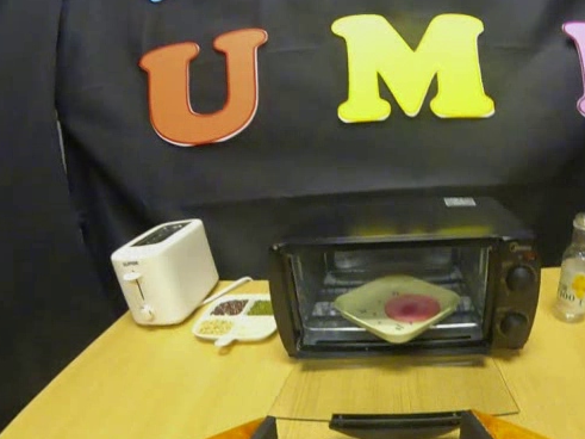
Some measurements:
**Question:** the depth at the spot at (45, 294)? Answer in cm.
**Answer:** 74 cm

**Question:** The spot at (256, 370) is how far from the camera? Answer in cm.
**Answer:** 48 cm

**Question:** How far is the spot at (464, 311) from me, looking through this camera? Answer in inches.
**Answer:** 18 in

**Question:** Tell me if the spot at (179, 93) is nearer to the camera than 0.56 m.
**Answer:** No

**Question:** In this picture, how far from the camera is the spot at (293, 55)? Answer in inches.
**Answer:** 30 in

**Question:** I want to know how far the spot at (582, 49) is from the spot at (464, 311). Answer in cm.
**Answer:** 73 cm

